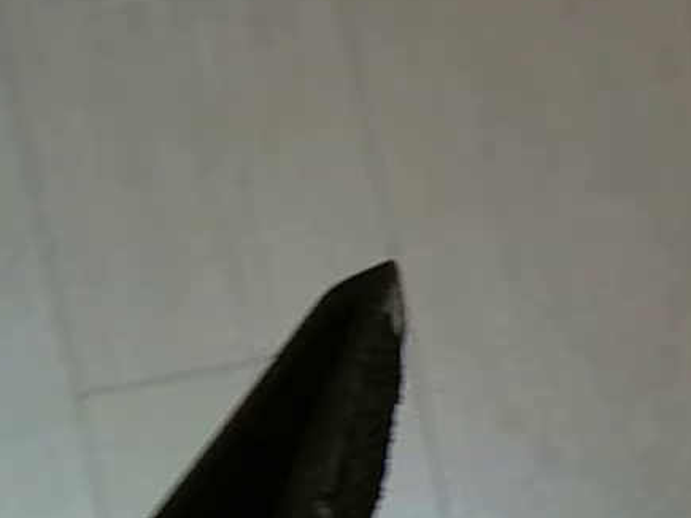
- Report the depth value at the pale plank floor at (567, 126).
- 58.4 cm
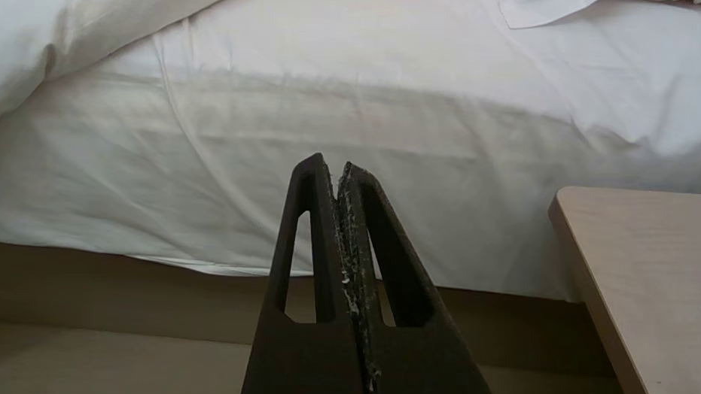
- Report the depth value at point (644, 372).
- 28.8 cm
